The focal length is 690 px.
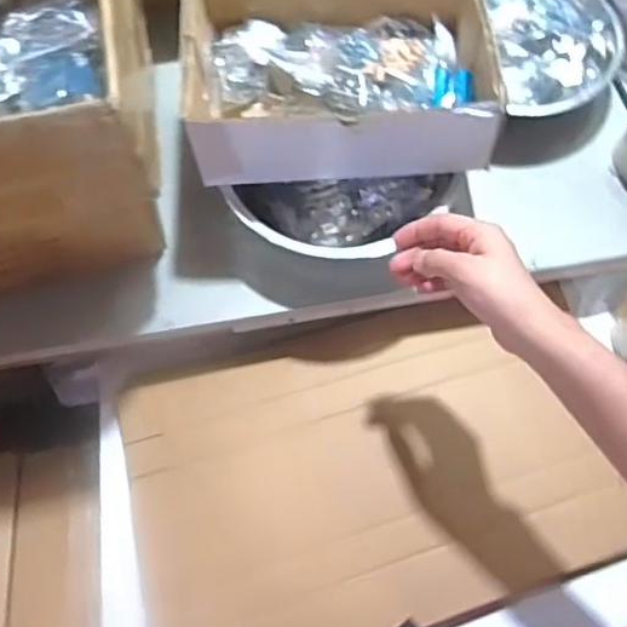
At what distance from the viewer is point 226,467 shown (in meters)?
0.746

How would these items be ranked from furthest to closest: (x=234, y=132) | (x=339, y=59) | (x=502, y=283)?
(x=339, y=59)
(x=234, y=132)
(x=502, y=283)

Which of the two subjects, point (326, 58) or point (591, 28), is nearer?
point (326, 58)

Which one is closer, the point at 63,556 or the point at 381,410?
the point at 381,410

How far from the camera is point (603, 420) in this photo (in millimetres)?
476

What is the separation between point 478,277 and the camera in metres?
0.506

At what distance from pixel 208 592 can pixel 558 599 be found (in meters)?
0.334

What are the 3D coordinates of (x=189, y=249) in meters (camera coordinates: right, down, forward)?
(-0.123, -0.067, 0.718)

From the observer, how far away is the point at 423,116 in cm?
60.5

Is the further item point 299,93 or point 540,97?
point 540,97

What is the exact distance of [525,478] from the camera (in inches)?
27.74

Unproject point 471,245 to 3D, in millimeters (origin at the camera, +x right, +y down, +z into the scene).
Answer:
(125, -55, 534)

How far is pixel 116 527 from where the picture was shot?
0.738 m

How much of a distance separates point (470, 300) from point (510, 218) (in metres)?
0.277

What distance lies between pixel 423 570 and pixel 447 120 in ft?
1.408

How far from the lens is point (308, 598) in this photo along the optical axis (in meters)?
0.718

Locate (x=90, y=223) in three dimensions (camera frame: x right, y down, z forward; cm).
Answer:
(-20.2, -8.6, 65.6)

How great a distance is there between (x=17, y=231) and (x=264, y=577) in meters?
0.403

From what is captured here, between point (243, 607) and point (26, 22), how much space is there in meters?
0.589

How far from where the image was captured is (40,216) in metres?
0.594

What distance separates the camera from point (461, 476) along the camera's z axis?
0.712 m

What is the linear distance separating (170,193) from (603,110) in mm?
522

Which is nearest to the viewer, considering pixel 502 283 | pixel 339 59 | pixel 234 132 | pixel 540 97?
pixel 502 283
